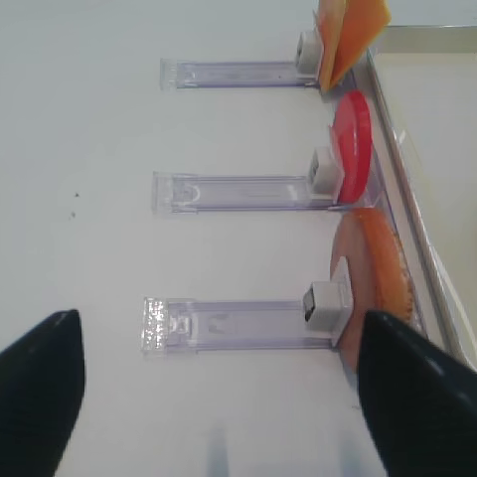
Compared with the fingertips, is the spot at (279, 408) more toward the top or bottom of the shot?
bottom

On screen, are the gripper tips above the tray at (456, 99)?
no

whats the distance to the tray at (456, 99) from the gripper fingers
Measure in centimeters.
43

